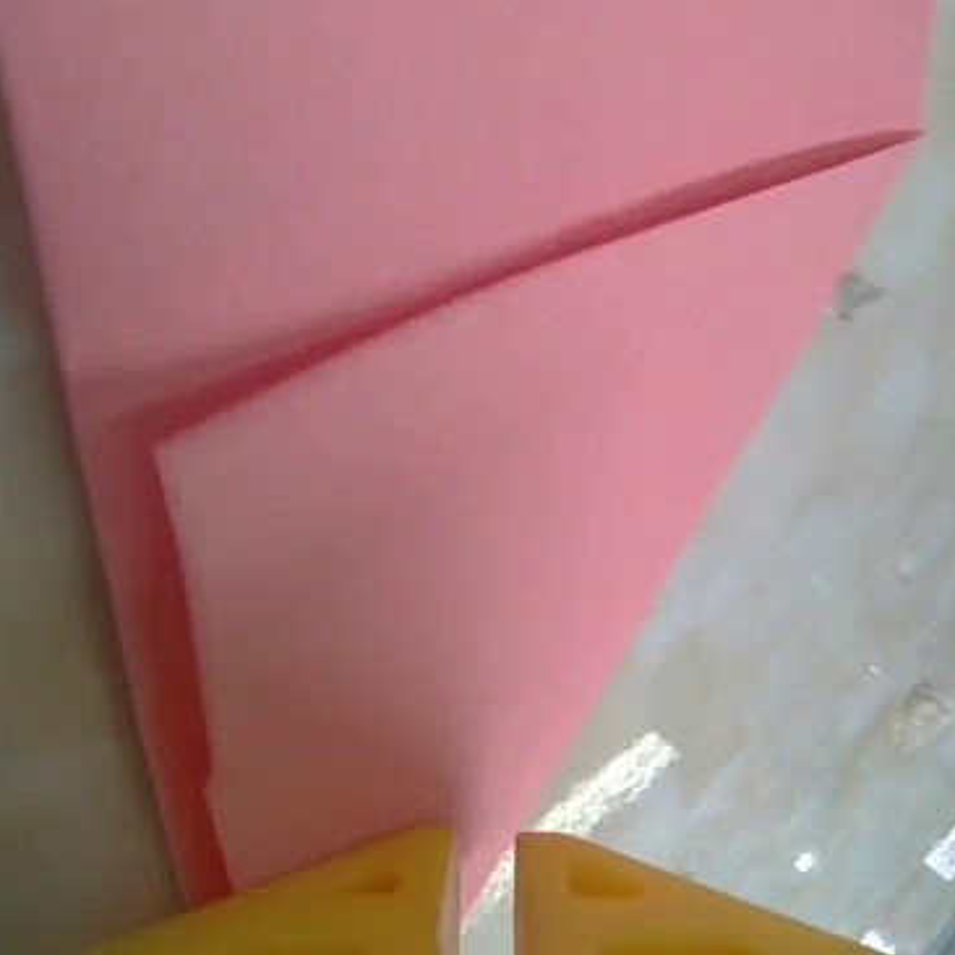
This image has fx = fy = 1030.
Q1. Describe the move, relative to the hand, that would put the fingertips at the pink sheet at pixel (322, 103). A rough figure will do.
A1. Left by 1 cm, up by 7 cm, forward by 0 cm.

